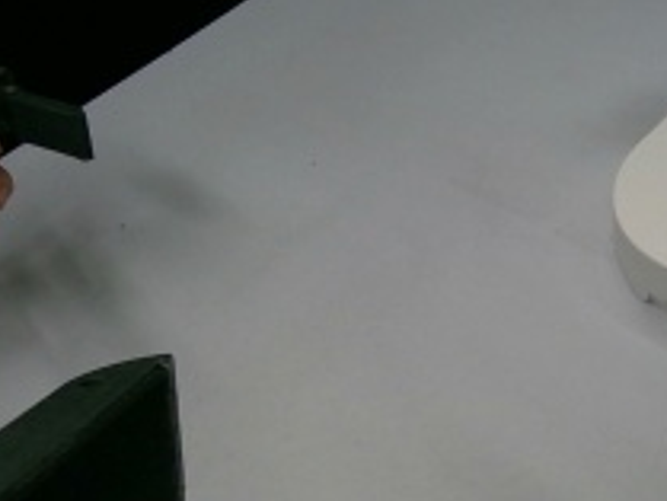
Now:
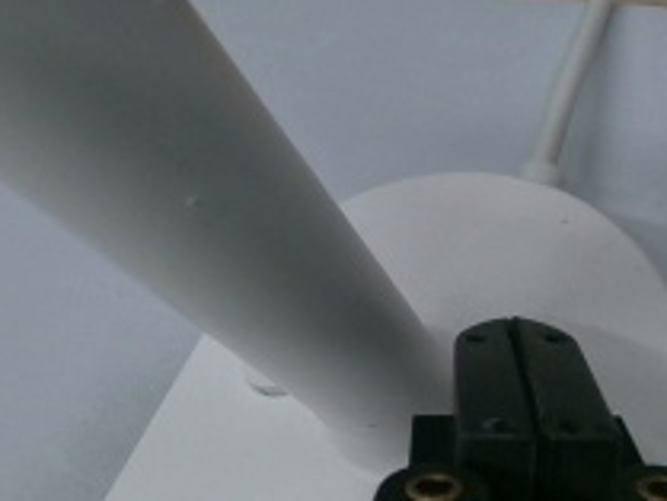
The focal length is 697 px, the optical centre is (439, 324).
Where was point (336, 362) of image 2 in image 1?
out of view
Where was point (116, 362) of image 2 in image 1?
[634, 85]
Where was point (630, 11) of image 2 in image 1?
out of view
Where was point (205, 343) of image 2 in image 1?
out of view
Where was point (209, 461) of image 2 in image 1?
out of view
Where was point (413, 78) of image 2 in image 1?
out of view
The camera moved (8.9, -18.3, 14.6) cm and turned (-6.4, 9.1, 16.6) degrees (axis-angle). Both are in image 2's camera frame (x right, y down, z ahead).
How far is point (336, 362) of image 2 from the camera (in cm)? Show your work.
Match in image 1: out of view, so can't triangulate
Depth by eye ≈ 9.1 cm
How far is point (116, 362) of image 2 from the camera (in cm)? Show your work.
Match in image 1: (634, 85)
Lens distortion: small
Corrected for the turn = (634, 85) rotated by (6.4, -9.1, -16.6) degrees = (438, -30)
Shift in y = -30 - 362 = -392 px
Pixels from centre = -30 - 324 = -354 px
Depth = (focal length × move down - pixels from centre × move ahead) / shift = (697 × (-18.3) - (-354) × 14.6) / (-392) = (-12755.1 - (-5168.4)) / (-392) = -7586.7 / (-392) = 19.4 cm
